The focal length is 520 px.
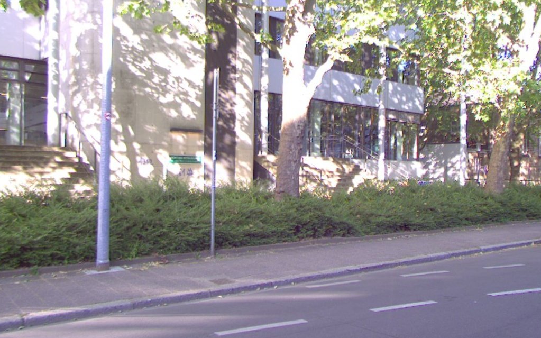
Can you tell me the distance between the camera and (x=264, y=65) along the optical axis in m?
21.5

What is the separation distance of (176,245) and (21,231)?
2446 millimetres

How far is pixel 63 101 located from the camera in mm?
17450

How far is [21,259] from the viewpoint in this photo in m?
7.78

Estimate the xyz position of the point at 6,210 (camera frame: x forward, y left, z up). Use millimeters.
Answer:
(8265, 4104, -628)

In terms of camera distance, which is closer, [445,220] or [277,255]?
[277,255]

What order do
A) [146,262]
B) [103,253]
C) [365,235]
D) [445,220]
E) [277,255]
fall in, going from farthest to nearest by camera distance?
[445,220] → [365,235] → [277,255] → [146,262] → [103,253]

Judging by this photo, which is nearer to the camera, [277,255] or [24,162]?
[277,255]

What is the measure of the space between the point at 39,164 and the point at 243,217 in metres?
7.73

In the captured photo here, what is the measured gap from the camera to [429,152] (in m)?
44.7

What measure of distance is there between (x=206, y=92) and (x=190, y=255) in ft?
34.2

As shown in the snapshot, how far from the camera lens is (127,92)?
55.4ft

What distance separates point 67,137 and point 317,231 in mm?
9859

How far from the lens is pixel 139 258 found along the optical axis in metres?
8.59

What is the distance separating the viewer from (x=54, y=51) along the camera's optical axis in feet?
54.0

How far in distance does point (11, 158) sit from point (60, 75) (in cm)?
389

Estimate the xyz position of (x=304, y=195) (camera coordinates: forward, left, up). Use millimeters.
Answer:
(11799, -764, -575)

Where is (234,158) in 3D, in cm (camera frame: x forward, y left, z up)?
(1943, 134, 35)

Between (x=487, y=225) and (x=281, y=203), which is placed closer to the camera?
(x=281, y=203)

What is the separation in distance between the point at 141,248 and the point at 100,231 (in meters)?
0.93

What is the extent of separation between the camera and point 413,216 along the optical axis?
13215 mm

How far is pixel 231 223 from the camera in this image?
10.0 m

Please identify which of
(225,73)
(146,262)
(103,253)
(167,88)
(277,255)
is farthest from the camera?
(225,73)
